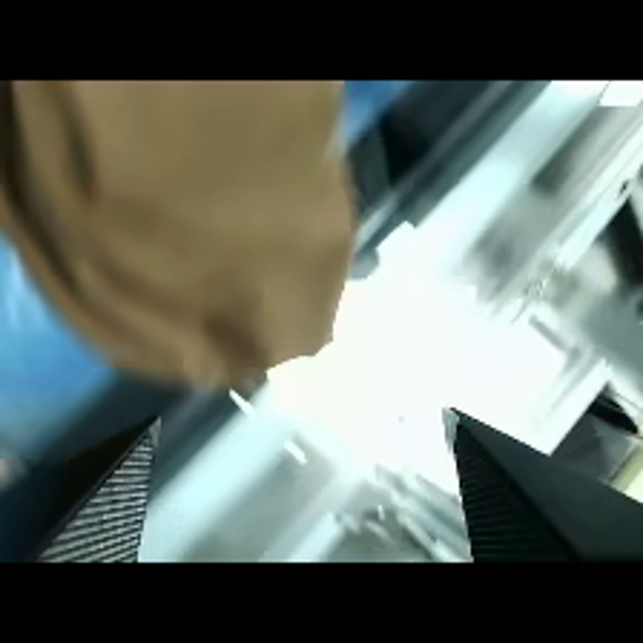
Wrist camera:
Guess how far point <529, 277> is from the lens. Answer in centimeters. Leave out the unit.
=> 47.7
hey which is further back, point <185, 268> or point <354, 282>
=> point <354, 282>
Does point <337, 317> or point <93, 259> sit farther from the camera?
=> point <337, 317>
